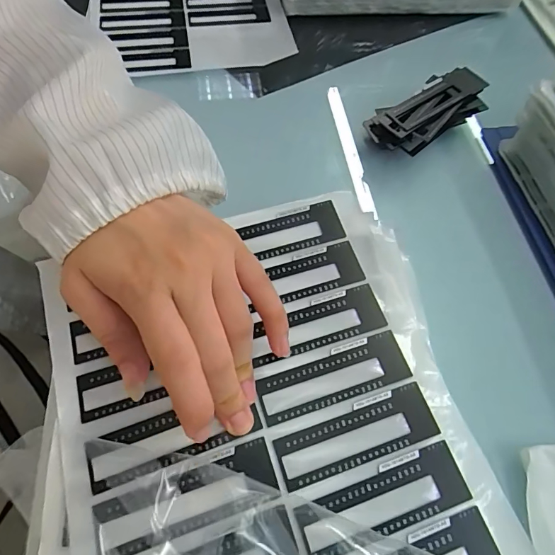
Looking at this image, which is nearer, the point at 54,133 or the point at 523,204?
the point at 54,133

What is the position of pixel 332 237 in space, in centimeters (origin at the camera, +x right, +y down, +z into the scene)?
(3.6, -2.6, 26.4)

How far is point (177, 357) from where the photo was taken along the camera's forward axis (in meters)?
0.164

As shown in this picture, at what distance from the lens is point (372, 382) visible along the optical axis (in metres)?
0.225

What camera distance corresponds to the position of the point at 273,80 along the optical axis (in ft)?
1.257

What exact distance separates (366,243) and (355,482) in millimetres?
142

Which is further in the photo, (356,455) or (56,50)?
(56,50)

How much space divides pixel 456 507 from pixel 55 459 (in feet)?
0.662

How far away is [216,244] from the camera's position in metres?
0.202

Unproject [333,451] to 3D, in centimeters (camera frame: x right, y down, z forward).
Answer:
(2.9, 9.1, 20.8)

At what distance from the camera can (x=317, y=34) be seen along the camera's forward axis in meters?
0.453

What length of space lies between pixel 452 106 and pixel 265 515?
330 millimetres

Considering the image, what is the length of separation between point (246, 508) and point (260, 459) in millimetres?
23

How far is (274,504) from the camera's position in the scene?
0.195 m

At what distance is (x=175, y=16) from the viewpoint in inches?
16.60

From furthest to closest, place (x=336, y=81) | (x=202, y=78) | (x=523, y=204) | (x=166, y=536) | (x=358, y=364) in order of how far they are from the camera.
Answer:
1. (x=336, y=81)
2. (x=202, y=78)
3. (x=523, y=204)
4. (x=358, y=364)
5. (x=166, y=536)

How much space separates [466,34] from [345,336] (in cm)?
43.2

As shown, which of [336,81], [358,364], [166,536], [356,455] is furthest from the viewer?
[336,81]

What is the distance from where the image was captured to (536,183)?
334mm

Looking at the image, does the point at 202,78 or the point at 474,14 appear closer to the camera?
the point at 202,78

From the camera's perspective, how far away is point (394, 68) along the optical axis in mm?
477

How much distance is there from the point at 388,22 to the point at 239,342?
16.94 inches

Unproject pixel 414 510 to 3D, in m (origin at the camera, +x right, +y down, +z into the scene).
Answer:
(0.068, 0.115, 0.198)
